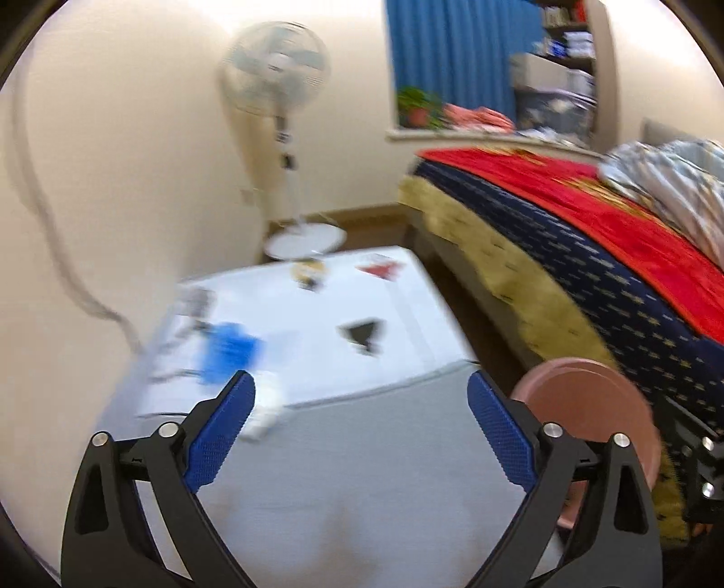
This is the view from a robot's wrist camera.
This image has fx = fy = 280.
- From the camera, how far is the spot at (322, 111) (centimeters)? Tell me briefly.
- About 118.5 cm.
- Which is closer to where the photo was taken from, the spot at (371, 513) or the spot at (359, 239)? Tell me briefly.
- The spot at (371, 513) is closer to the camera.
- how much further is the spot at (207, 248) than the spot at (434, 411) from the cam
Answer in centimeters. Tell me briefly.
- Approximately 39.8 cm.
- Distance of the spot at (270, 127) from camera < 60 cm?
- no
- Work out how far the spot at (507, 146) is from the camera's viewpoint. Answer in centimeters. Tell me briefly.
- Roughly 142.1 cm.
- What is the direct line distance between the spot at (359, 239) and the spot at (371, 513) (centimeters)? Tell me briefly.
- 128.9 cm
